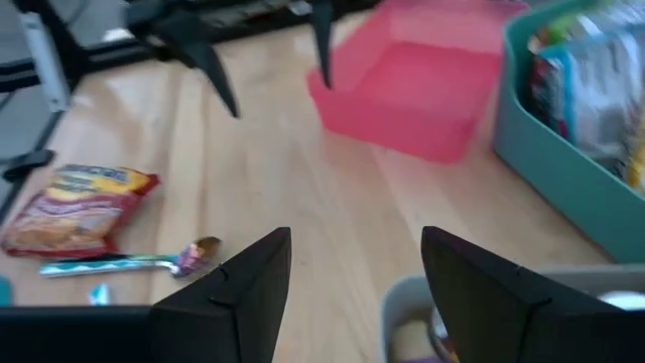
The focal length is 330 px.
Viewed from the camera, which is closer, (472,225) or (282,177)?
(472,225)

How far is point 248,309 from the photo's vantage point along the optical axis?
0.065 meters

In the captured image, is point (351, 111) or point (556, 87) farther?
point (351, 111)

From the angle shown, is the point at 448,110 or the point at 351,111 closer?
the point at 351,111

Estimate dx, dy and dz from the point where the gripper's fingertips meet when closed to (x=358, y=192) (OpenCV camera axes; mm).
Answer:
(24, -9, 220)

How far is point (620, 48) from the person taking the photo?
25.1cm

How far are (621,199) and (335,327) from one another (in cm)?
21.5

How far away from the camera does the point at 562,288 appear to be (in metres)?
0.064

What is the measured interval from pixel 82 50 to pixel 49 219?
39.6 centimetres

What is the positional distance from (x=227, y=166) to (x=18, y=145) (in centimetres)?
33.0

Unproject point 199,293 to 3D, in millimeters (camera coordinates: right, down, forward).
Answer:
(-24, 21, 62)

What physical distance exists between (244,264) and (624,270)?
20.4 cm

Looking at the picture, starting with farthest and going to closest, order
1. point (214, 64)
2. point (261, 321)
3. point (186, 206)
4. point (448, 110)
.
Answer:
point (448, 110)
point (186, 206)
point (214, 64)
point (261, 321)

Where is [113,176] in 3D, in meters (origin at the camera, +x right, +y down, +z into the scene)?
(-0.214, -0.005, 0.328)

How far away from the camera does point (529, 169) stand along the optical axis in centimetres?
29.0

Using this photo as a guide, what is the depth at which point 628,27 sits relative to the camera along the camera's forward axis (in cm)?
25.5

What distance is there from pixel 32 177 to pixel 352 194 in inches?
15.96

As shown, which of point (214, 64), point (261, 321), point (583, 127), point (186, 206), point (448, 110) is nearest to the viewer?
point (261, 321)

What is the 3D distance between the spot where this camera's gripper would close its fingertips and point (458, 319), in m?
0.039

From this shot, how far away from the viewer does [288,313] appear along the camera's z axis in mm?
258

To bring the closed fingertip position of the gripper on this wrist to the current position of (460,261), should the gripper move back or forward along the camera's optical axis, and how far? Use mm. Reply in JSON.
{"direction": "back", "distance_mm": 29}

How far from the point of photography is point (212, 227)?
0.323 meters

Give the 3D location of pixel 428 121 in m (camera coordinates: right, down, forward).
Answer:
(0.098, -0.057, 0.305)

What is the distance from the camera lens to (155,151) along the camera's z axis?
41.2cm

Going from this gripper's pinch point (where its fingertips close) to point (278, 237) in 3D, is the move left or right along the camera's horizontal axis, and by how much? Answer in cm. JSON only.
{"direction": "left", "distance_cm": 2.4}

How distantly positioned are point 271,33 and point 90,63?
1.060 feet

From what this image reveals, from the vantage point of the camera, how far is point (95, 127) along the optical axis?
1.524 ft
